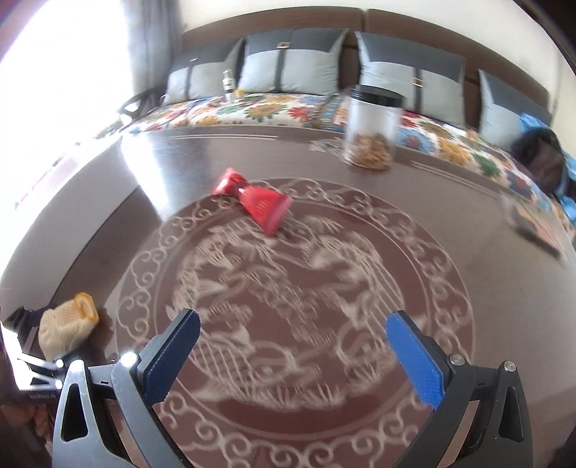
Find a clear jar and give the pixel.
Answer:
(373,135)

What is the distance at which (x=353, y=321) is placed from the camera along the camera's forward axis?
16.7cm

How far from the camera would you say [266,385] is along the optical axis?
0.450 ft

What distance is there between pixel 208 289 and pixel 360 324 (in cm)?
13.5

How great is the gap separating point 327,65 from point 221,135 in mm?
829

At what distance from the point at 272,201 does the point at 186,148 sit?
30.3 centimetres

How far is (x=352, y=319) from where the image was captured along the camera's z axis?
0.549 ft

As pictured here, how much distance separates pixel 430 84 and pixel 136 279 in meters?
1.236

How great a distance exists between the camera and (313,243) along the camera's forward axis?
21.9cm

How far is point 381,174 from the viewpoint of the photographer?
0.979 feet

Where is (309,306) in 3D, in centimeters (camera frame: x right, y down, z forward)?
(1.4, 4.9, 17.7)

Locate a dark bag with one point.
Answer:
(544, 162)

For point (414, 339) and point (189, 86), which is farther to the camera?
point (189, 86)

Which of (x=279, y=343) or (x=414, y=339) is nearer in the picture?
(x=414, y=339)

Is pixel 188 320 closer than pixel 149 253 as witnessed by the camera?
Yes

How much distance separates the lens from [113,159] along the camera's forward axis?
0.251 m

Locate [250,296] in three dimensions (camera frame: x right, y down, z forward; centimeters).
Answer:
(-3.5, 4.3, 18.4)

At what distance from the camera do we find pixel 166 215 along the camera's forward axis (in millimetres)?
258

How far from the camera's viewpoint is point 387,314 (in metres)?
0.168
